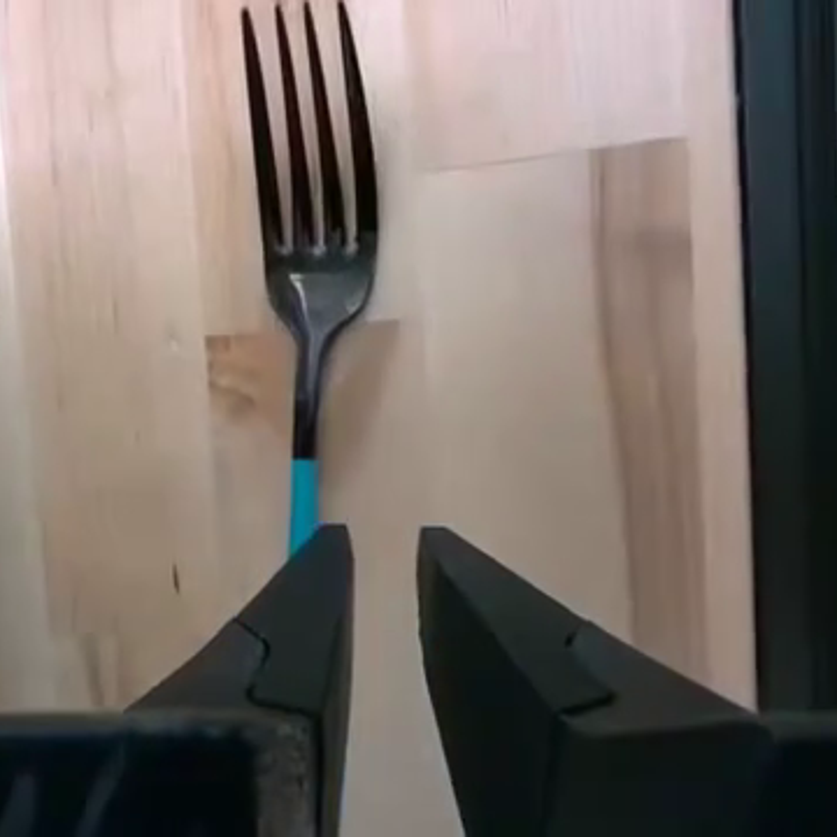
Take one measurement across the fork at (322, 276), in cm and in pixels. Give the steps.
Real size ≈ 2.1 cm
Edges: (267, 282), (373, 272)
Size in the image = √((373 - 267)² + (282 - 272)²) = 106 px
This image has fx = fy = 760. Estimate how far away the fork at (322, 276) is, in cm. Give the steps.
Distance from the camera = focal length · real size / size in the image = 760 · 2.1 / 106 = 15.1 cm
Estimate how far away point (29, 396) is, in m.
0.16
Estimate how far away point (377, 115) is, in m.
0.14
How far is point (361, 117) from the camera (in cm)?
14.1
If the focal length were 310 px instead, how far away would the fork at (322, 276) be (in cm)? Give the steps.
Distance from the camera = focal length · real size / size in the image = 310 · 2.1 / 106 = 6.1 cm
